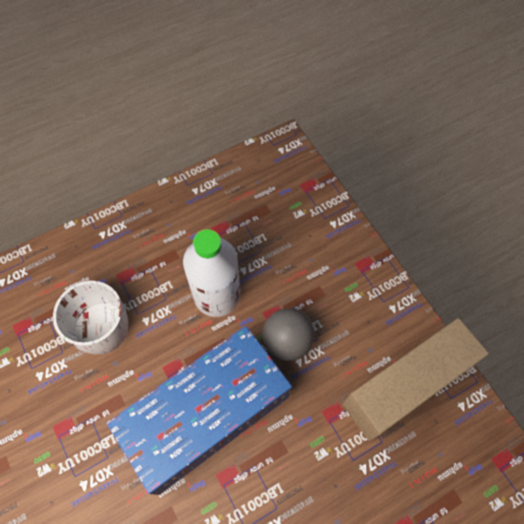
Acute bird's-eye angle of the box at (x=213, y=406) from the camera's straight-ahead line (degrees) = 53 deg
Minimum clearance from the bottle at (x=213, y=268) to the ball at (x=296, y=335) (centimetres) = 5 centimetres
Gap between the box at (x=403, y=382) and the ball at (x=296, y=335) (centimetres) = 7 centimetres
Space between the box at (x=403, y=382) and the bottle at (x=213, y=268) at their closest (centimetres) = 19 centimetres
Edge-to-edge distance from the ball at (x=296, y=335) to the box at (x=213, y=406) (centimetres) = 1 centimetre
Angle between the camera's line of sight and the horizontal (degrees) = 66 deg
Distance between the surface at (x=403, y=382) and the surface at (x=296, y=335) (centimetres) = 14 centimetres
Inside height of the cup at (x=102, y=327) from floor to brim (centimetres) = 6 centimetres
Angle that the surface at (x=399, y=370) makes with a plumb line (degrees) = 90 deg
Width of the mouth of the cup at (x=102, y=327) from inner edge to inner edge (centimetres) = 8 centimetres
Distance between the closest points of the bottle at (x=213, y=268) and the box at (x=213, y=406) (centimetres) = 5 centimetres
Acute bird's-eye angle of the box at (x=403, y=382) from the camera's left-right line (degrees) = 34 deg
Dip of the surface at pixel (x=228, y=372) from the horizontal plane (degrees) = 0 deg
